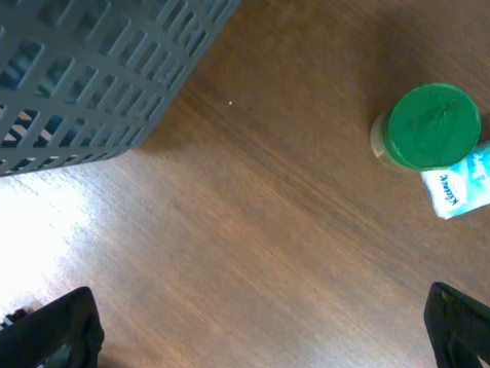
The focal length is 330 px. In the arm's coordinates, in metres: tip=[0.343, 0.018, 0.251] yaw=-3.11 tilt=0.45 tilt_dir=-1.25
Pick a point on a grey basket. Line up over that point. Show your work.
Grey basket: at (63, 71)
Going straight down, the gripper lands at: (297, 212)
Offset right in the image ≈ -0.124 m
Offset up in the image ≈ 0.095 m
Image right, in the arm's axes = (cos(yaw), sin(yaw)) = (cos(-3.11), sin(-3.11)) = (-1.000, -0.032)
Image up, in the arm's axes = (-sin(yaw), cos(yaw)) = (0.032, -1.000)
Move = offset right × image right + offset up × image up = -0.124 × (-1.000, -0.032) + 0.095 × (0.032, -1.000) = (0.127, -0.091) m
Goal = tip + move = (0.343, 0.018) + (0.127, -0.091) = (0.470, -0.073) m
Distance to move = √(0.127² + (-0.091)²) = 0.156 m
Lined up already (within 0.02 m)? 0.156 ≥ 0.02, so no
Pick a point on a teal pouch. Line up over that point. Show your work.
Teal pouch: at (483, 180)
Going straight down, the gripper lands at: (297, 212)
Offset right in the image ≈ 0.168 m
Offset up in the image ≈ 0.036 m
Image right, in the arm's axes = (cos(yaw), sin(yaw)) = (cos(-3.11), sin(-3.11)) = (-1.000, -0.032)
Image up, in the arm's axes = (-sin(yaw), cos(yaw)) = (0.032, -1.000)
Move = offset right × image right + offset up × image up = 0.168 × (-1.000, -0.032) + 0.036 × (0.032, -1.000) = (-0.167, -0.041) m
Goal = tip + move = (0.343, 0.018) + (-0.167, -0.041) = (0.176, -0.023) m
Distance to move = √((-0.167)² + (-0.041)²) = 0.172 m
Lined up already (within 0.02 m)? 0.172 ≥ 0.02, so no
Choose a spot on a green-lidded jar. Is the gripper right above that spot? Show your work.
Green-lidded jar: at (425, 133)
Going straight down, the gripper lands at: (297, 212)
Offset right in the image ≈ 0.100 m
Offset up in the image ≈ 0.071 m
Image right, in the arm's axes = (cos(yaw), sin(yaw)) = (cos(-3.11), sin(-3.11)) = (-1.000, -0.032)
Image up, in the arm's axes = (-sin(yaw), cos(yaw)) = (0.032, -1.000)
Move = offset right × image right + offset up × image up = 0.100 × (-1.000, -0.032) + 0.071 × (0.032, -1.000) = (-0.098, -0.074) m
Goal = tip + move = (0.343, 0.018) + (-0.098, -0.074) = (0.245, -0.056) m
Distance to move = √((-0.098)² + (-0.074)²) = 0.123 m
Lined up (within 0.02 m)? 0.123 ≥ 0.02, so no
